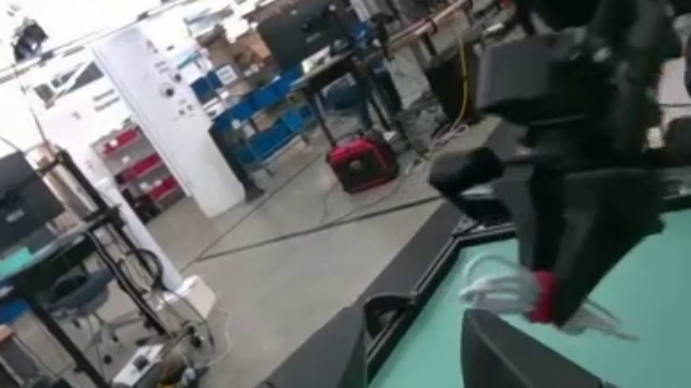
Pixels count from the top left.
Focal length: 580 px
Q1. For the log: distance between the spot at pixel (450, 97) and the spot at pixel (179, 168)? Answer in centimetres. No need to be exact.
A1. Just about 267 centimetres.

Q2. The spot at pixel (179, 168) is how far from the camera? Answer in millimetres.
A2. The camera is 5641 millimetres from the spot at pixel (179, 168).

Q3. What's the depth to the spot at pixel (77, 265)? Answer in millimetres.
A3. 3415 millimetres.

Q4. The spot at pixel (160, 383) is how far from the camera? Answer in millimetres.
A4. About 3147 millimetres from the camera.

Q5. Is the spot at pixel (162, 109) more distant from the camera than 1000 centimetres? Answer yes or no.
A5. no

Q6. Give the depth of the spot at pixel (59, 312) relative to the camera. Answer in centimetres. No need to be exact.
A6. Estimated at 326 centimetres.

